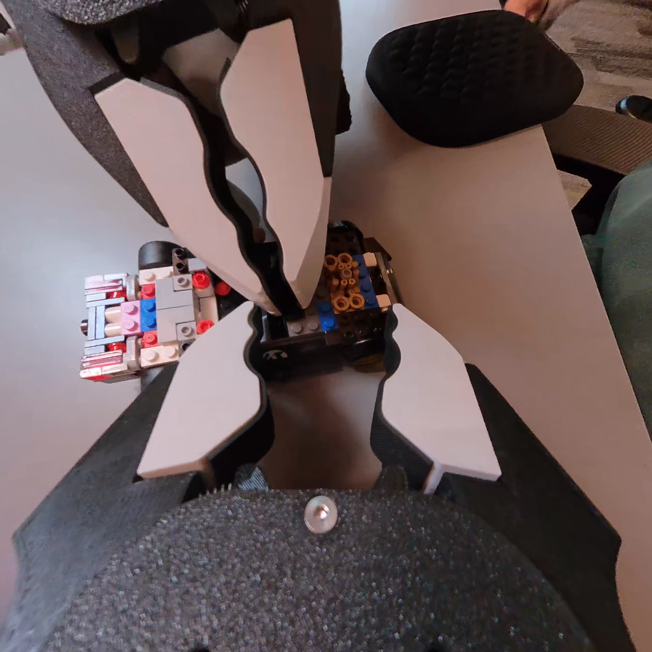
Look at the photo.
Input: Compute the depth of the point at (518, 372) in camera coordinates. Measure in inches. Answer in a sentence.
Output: I'd say 6.4 in.
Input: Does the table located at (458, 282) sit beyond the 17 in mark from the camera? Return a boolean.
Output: false
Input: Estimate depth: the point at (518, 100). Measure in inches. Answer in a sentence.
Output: It's about 8.5 in away.
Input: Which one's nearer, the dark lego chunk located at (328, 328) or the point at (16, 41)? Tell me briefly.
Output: Closer: the dark lego chunk located at (328, 328)
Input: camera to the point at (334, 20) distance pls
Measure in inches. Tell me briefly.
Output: Close to 3.0 in.
